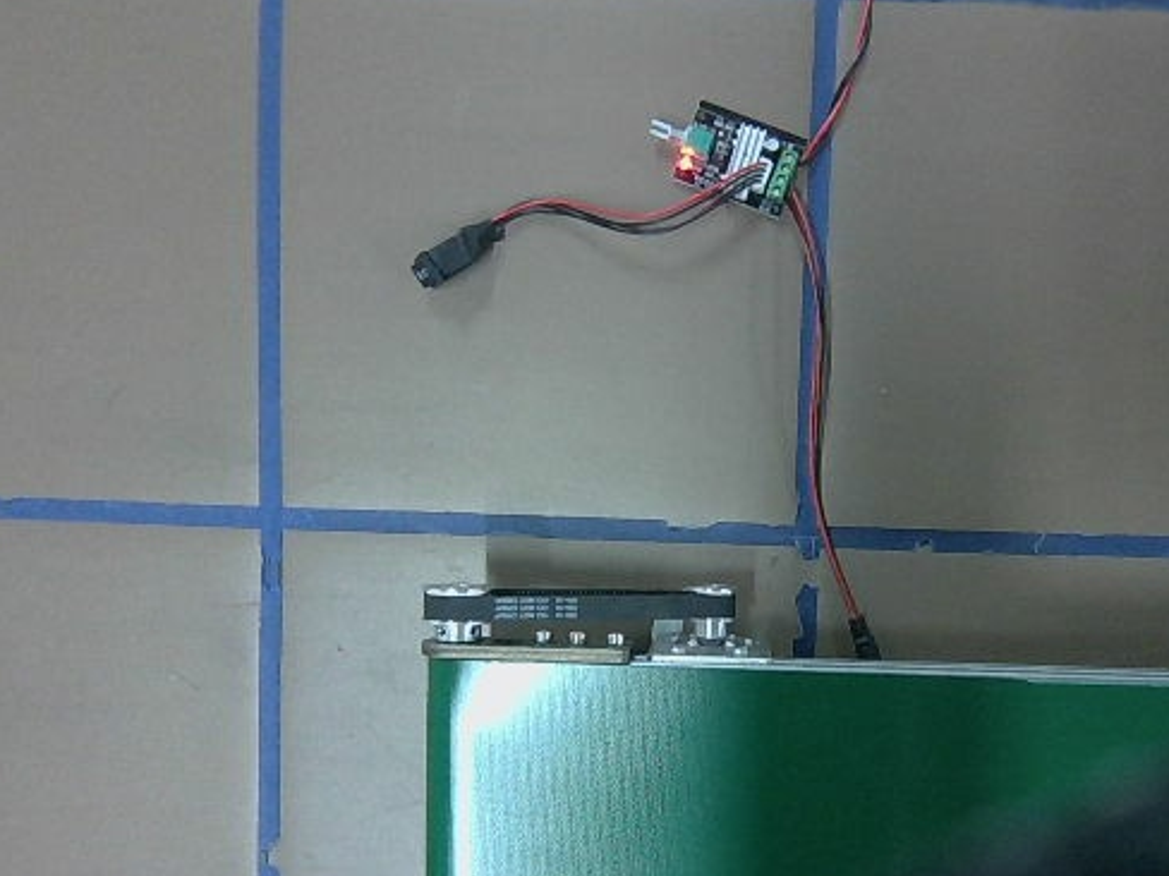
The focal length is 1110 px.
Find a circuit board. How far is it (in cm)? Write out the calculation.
Position in the image: (724, 144)
Edge pixels: (683, 137), (793, 179)
Apparent size = sqrt((793 - 683)**2 + (179 - 137)**2) = 118 px
Physical size ~ 5.1 cm
Distance = focal length * physical size / apparent size = 1110 * 5.1 / 118 = 48.0 cm
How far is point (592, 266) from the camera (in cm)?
48.9
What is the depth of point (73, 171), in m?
0.485
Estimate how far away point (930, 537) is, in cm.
50.0
